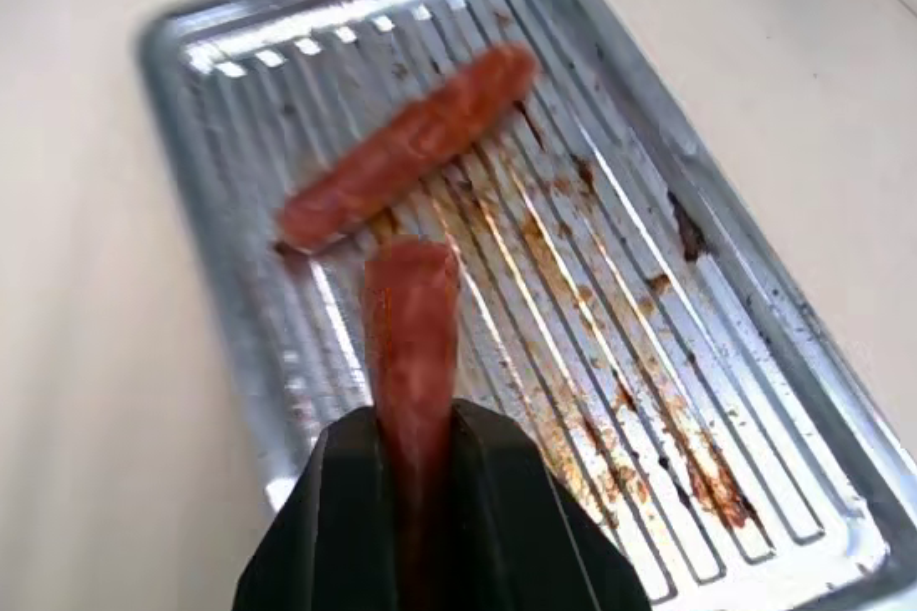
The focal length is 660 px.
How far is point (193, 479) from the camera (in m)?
0.178
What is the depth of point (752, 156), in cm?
19.5
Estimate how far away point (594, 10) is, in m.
0.208
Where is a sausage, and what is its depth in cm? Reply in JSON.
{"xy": [442, 124], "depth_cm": 18.3}
